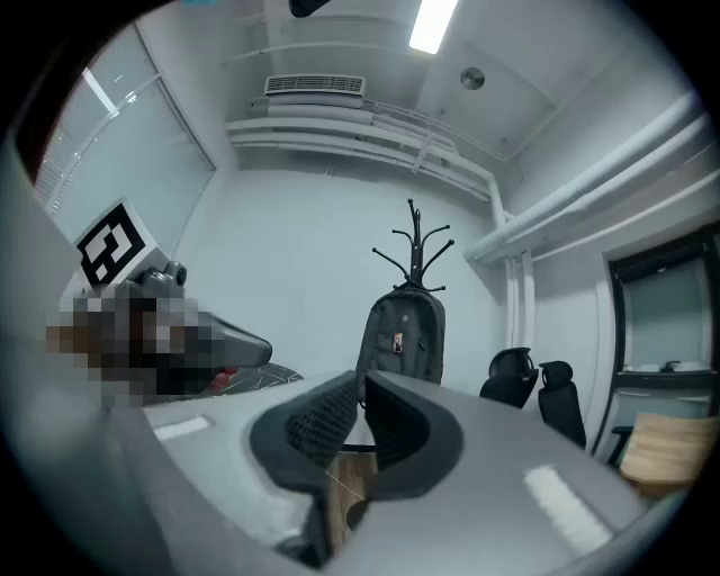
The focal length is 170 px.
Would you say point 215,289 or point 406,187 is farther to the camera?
point 406,187

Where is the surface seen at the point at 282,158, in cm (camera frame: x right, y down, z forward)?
(-89.1, -145.5, 157.1)

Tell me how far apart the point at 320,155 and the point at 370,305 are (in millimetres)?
1737

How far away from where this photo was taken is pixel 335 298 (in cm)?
136.2

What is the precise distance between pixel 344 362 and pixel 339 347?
0.439 ft

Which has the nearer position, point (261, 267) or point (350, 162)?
point (261, 267)

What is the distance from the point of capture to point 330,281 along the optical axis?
138.3cm

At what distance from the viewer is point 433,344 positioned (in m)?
0.501

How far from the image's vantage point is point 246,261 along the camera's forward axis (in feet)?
4.369

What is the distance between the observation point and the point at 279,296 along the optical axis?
4.300 ft

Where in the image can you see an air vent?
(315, 84)

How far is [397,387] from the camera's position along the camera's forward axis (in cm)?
7.9

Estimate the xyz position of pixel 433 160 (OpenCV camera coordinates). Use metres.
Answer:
(0.730, -1.258, 1.404)

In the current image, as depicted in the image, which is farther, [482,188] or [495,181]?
[482,188]

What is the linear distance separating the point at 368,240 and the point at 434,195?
101.6 cm

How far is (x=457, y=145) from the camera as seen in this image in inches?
52.99

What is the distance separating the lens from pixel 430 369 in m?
0.485

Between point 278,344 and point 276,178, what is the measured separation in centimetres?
165.1
